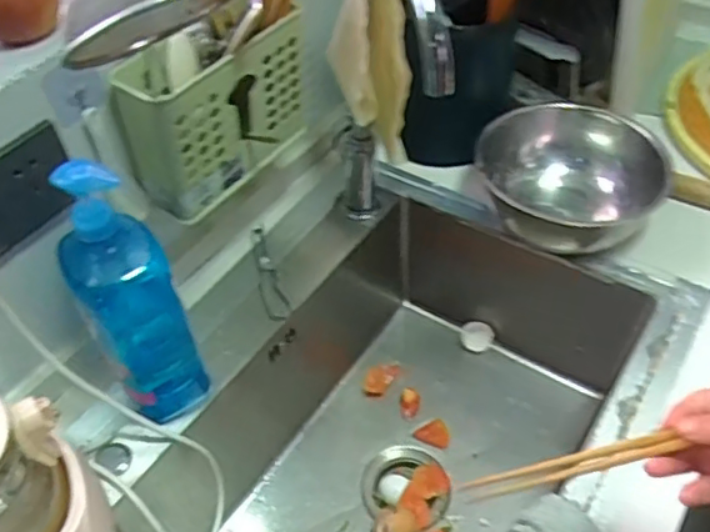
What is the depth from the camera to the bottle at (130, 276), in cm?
65.9
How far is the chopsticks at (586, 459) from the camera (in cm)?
47.9
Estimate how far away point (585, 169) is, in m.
0.846
